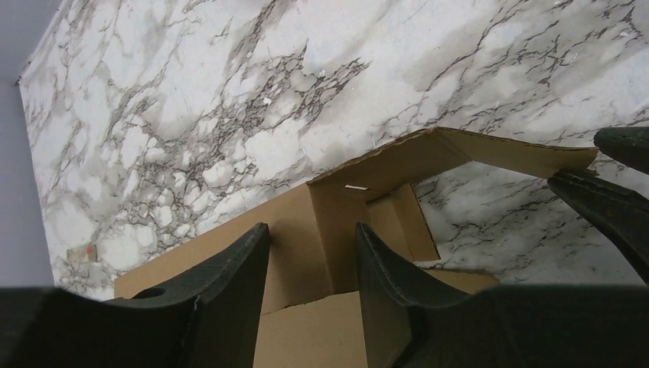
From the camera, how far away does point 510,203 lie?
18.4cm

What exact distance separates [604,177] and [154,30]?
1.346 ft

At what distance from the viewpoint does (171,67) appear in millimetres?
340

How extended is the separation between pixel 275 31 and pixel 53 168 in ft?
1.414

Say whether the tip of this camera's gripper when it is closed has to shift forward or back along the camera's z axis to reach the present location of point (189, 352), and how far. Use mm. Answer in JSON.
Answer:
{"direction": "back", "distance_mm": 87}

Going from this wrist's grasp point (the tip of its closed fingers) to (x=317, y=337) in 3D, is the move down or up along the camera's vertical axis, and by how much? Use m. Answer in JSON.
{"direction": "down", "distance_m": 0.103}

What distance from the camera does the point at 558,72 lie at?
17.3cm

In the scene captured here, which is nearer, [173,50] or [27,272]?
[173,50]

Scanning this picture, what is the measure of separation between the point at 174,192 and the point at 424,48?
26.8 centimetres

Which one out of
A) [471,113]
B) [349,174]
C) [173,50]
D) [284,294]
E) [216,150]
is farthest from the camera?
[173,50]

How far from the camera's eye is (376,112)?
22.5 centimetres

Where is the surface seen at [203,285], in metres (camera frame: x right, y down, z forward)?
(-0.030, 0.024, 0.080)

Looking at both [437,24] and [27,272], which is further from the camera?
[27,272]

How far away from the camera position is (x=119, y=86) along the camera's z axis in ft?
1.280

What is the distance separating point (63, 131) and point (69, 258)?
7.06 inches

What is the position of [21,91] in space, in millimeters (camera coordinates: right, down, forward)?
(-505, -158, 542)

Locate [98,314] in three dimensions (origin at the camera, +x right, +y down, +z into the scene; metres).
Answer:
(-0.029, 0.016, 0.041)

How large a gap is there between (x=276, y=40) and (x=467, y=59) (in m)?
0.151

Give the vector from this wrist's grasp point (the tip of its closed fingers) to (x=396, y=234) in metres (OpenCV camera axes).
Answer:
(0.055, 0.013, 0.077)

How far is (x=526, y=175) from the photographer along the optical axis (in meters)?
0.181

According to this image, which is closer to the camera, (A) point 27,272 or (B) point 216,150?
(B) point 216,150

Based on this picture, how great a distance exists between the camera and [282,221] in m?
0.156

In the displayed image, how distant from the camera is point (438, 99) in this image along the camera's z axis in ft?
0.670

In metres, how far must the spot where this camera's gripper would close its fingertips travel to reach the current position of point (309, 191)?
0.018

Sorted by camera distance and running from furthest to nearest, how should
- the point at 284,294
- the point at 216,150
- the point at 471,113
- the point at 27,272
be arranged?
1. the point at 27,272
2. the point at 216,150
3. the point at 471,113
4. the point at 284,294

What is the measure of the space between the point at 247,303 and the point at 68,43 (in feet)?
1.778

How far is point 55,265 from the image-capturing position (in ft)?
1.575
